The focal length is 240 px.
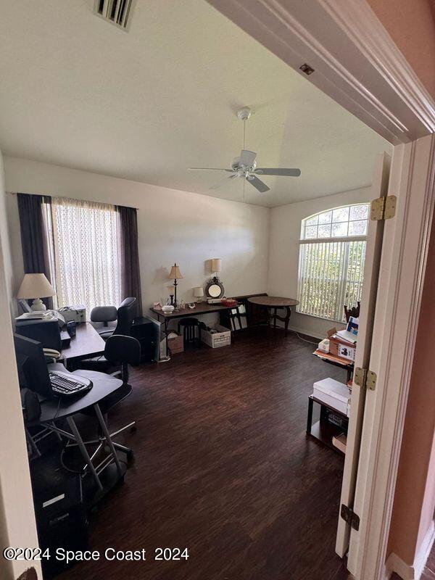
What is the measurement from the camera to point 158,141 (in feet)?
8.61

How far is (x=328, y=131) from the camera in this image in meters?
2.44

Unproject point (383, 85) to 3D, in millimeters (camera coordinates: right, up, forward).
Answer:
(477, 585, 686)

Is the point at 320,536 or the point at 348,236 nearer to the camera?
the point at 320,536

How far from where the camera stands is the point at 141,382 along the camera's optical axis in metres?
3.10

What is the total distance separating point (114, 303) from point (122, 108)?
2.64 m

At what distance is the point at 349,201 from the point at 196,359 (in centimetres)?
379

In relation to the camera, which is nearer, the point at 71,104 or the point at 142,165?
the point at 71,104

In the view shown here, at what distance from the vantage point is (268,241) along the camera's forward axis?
5.77m

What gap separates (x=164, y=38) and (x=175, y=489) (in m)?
2.97

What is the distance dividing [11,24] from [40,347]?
183cm

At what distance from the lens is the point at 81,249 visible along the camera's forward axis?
3.48m

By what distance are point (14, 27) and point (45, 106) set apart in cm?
73

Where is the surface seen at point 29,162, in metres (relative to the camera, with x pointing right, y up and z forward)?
(-2.39, 1.62, 3.04)

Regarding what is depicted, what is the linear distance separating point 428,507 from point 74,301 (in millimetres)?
4002

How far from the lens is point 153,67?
1.67 meters

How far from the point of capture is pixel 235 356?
3.93 meters

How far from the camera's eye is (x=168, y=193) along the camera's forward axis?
13.8ft

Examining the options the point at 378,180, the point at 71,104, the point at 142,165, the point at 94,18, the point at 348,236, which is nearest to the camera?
the point at 378,180

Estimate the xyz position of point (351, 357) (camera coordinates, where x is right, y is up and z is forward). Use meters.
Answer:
(1.06, -0.53, 1.88)

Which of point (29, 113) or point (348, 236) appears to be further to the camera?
point (348, 236)

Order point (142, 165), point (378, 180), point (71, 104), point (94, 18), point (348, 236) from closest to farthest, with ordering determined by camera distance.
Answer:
point (378, 180) < point (94, 18) < point (71, 104) < point (142, 165) < point (348, 236)

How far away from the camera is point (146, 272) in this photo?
412cm
